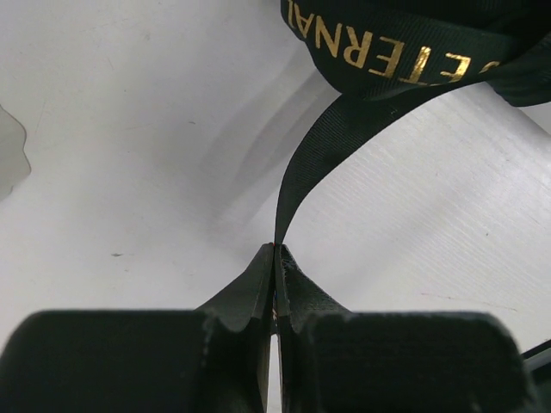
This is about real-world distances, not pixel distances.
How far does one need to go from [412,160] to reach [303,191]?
0.055 m

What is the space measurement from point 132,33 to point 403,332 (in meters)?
0.158

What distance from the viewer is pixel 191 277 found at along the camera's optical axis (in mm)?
218

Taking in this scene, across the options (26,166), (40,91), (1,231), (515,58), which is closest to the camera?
(515,58)

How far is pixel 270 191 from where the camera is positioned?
17.8 centimetres

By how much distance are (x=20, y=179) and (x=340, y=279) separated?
192 millimetres

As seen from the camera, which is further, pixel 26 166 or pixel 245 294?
pixel 26 166

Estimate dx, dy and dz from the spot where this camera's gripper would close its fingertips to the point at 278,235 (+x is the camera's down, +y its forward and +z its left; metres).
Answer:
(-0.005, 0.022, -0.002)

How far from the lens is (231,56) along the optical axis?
0.469 feet

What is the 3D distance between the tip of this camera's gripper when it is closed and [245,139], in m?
0.056

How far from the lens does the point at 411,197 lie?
173 millimetres

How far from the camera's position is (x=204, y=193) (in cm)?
18.2

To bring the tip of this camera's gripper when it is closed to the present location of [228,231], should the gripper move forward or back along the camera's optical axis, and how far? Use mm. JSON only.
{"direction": "forward", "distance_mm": 45}

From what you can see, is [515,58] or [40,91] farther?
[40,91]

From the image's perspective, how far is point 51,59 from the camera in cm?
15.0

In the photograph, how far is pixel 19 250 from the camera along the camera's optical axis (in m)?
0.218

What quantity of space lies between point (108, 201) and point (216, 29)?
0.369 ft

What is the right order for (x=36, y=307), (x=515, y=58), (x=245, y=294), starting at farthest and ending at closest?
(x=36, y=307) → (x=515, y=58) → (x=245, y=294)

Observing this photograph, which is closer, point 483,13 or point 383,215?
point 483,13

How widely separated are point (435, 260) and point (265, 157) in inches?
4.52

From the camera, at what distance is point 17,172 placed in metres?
0.179

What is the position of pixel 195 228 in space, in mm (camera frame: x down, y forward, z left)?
(10, 195, 48)

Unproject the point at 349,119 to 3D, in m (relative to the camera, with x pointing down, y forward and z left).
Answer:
(-0.038, 0.137, -0.029)

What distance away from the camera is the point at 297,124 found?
0.515 ft

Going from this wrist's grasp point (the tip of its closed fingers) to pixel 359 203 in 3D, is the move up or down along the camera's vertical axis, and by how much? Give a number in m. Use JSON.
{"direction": "up", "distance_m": 0.022}

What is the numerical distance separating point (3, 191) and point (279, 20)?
6.82 inches

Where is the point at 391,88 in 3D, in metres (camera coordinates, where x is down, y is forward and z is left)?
(-0.044, 0.118, -0.040)
